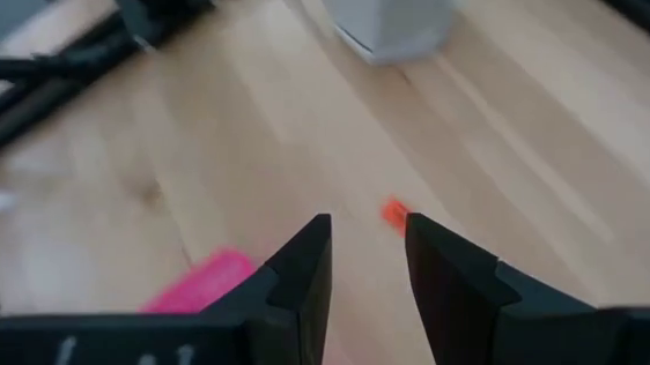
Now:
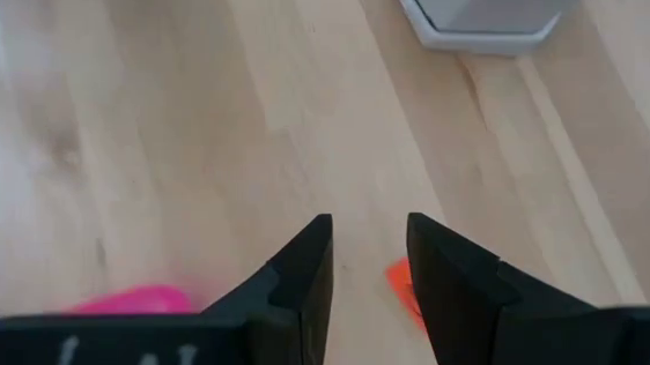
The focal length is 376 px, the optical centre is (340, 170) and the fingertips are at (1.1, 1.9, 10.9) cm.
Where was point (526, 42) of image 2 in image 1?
[431, 44]
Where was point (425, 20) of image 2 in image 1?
[363, 48]
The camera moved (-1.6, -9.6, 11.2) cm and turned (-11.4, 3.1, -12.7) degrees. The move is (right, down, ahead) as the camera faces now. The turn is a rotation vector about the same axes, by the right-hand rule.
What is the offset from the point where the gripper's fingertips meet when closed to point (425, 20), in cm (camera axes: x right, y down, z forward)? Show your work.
In image 1: (363, 48)
Lens distortion: small
Without the rotation = (363, 48) rotated by (11.4, -3.1, 12.7) degrees = (381, -34)
Disparity in y = -34 - 20 = -54 px
Pixels from centre = -34 - 170 = -204 px
Depth = (focal length * move down - pixels from centre * move ahead) / disparity = (376 * (-9.6) - (-204) * 11.2) / (-54) = (-3609.6 - (-2284.8)) / (-54) = -1324.8 / (-54) = 24.5 cm
Right of the camera = (x - centre x) * depth / focal length = (425 - 340) * 24.5 / 376 = 5.5 cm
Down from the camera = (y - centre y) * depth / focal length = (20 - 170) * 24.5 / 376 = -9.8 cm
From the fingertips = (right, down, depth) - fingertips = (5.5, -9.8, 24.5) - (1.1, 1.9, 10.9) = (4.4, -11.7, 13.6) cm
Is that point where the fingertips would close? no
